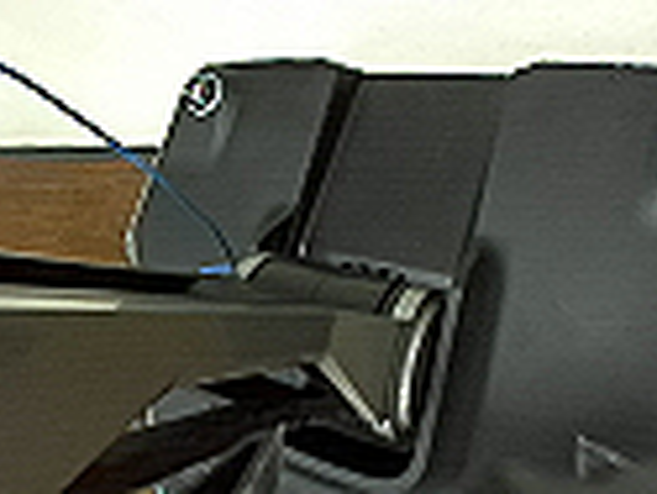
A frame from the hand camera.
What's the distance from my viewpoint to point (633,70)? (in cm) ~39.1 centimetres
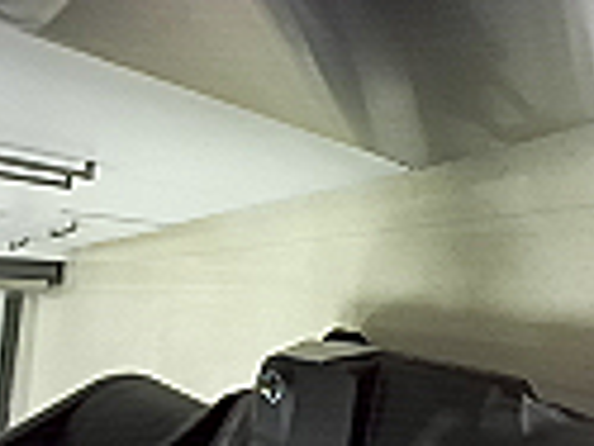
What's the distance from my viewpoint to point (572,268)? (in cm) ~68.1 centimetres
